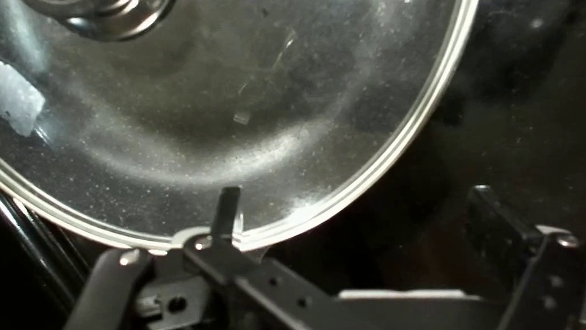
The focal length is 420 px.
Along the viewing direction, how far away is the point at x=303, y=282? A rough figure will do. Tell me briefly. In camera coordinates, the point at x=303, y=282 has a depth of 9 cm.
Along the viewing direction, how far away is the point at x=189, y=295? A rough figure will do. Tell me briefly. In camera coordinates, the point at x=189, y=295 has a depth of 11 cm.
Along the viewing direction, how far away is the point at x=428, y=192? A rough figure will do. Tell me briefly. In camera coordinates, the point at x=428, y=192 has a depth of 25 cm.
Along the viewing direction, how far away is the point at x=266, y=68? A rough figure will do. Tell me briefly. In camera coordinates, the point at x=266, y=68 has a depth of 23 cm.
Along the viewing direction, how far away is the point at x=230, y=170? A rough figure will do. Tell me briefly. In camera coordinates, the point at x=230, y=170 has a depth of 23 cm.
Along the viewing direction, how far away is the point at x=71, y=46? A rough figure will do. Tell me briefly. In camera coordinates, the point at x=71, y=46 has a depth of 23 cm.
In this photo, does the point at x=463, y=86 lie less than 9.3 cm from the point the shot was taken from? No.
